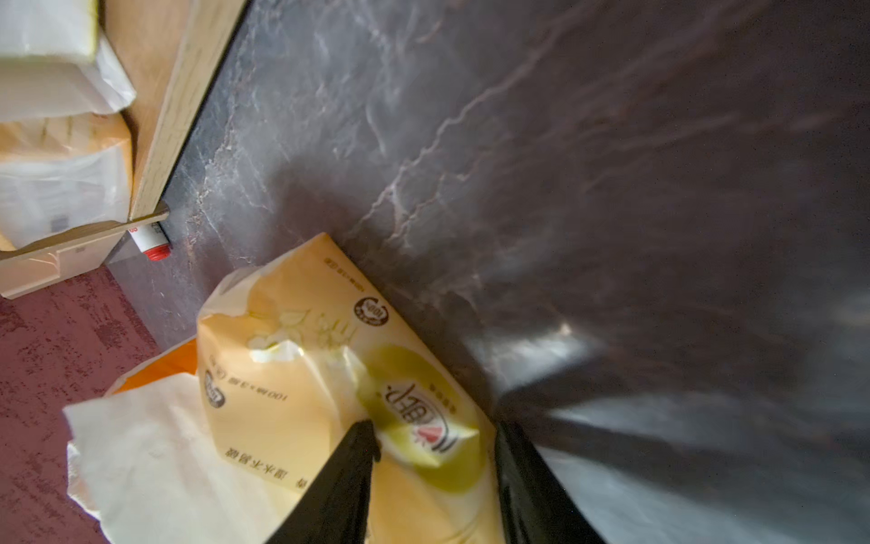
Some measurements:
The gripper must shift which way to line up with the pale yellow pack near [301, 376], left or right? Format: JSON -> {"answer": "left"}
